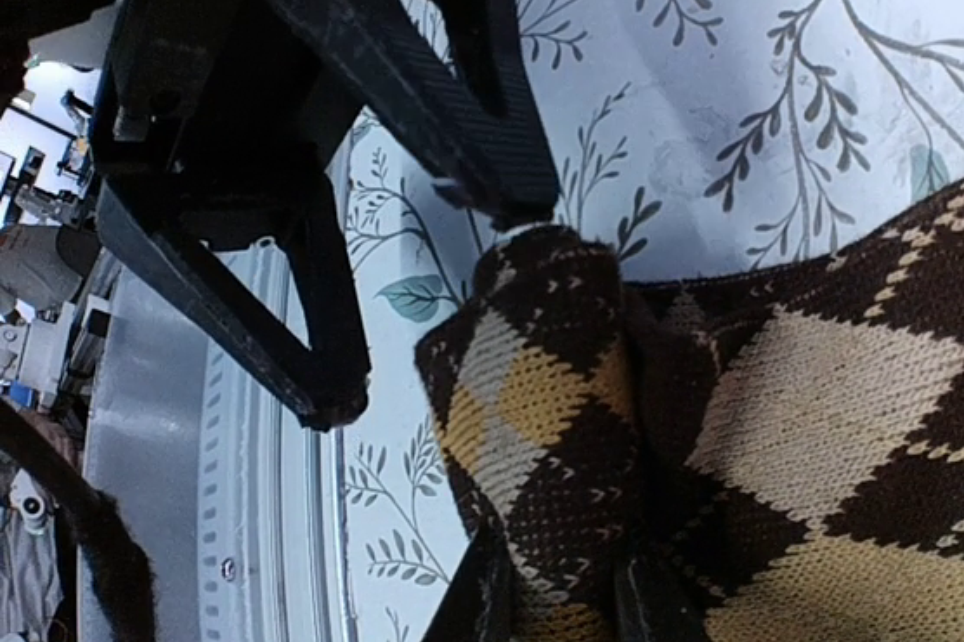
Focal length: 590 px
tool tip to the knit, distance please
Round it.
around 5 centimetres
